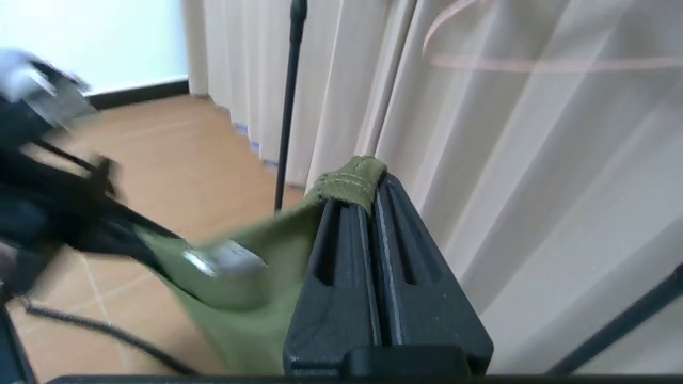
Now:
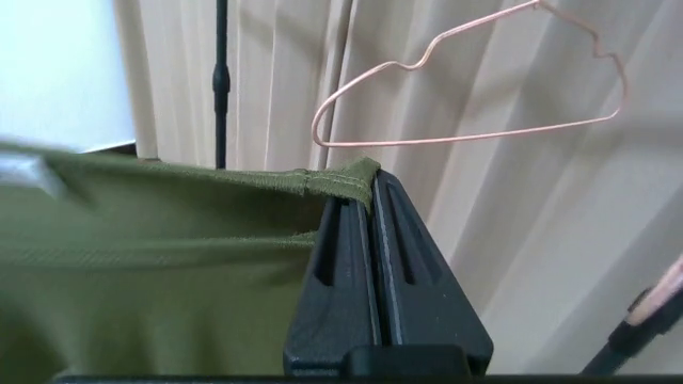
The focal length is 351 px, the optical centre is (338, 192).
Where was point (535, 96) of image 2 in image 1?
[625, 38]
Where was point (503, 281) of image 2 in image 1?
[555, 228]
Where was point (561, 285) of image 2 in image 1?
[616, 236]
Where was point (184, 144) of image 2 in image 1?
[243, 79]
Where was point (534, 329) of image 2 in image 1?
[579, 276]
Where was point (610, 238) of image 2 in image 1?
[681, 191]
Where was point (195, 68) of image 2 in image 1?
[261, 1]
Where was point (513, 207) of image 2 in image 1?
[580, 155]
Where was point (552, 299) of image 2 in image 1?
[603, 249]
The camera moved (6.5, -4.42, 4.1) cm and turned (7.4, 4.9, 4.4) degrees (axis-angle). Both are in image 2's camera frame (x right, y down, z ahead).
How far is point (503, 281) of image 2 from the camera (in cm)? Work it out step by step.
Match in image 1: (555, 228)
Lens distortion: small
Without the rotation = (555, 228) rotated by (-7.4, -4.9, -4.4) degrees = (523, 256)
Shift in y = 256 - 281 = -25 px
Pixels from centre = 256 - 192 = 64 px
Depth = (focal length * move down - pixels from centre * move ahead) / shift = (351 * (-4.42) - 64 * 4.1) / (-25) = (-1551.42 - 262.4) / (-25) = -1813.82 / (-25) = 72.6 cm
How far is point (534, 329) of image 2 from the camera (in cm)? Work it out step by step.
Match in image 1: (579, 276)
Lens distortion: small
Without the rotation = (579, 276) rotated by (-7.4, -4.9, -4.4) degrees = (552, 302)
Shift in y = 302 - 329 = -27 px
Pixels from centre = 302 - 192 = 110 px
Depth = (focal length * move down - pixels from centre * move ahead) / shift = (351 * (-4.42) - 110 * 4.1) / (-27) = (-1551.42 - 451) / (-27) = -2002.42 / (-27) = 74.2 cm
